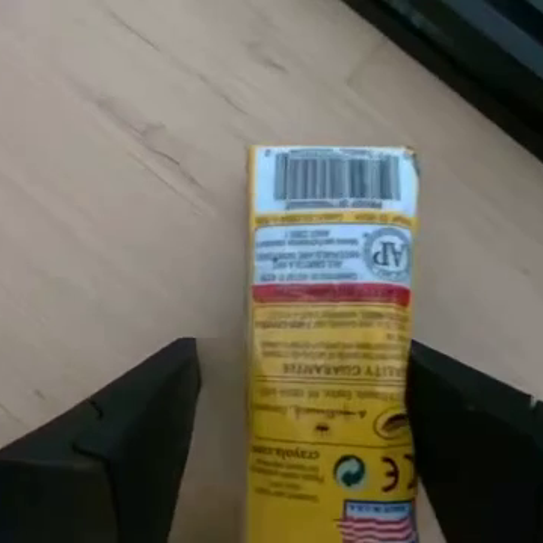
**whats the distance to the packet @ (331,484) from the gripper fingers
I need it in centimeters. Digits only.**
3.4

